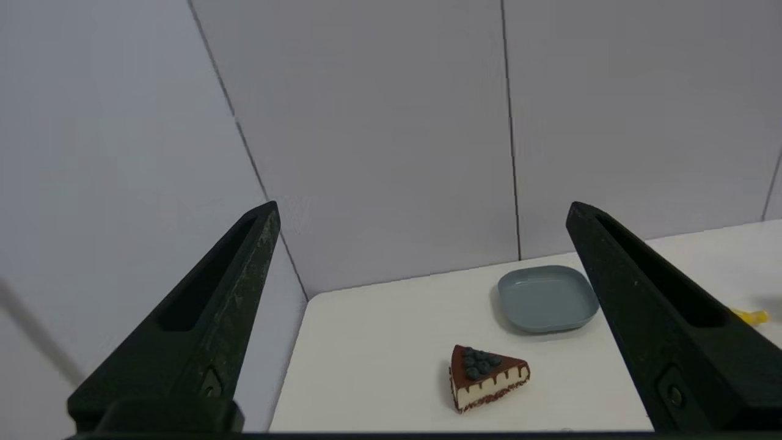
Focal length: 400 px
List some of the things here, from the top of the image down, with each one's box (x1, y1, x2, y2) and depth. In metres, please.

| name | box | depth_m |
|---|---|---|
| gray plastic tray | [498, 265, 599, 332] | 0.599 |
| yellow object | [731, 308, 769, 326] | 0.474 |
| chocolate cake slice | [449, 345, 530, 414] | 0.459 |

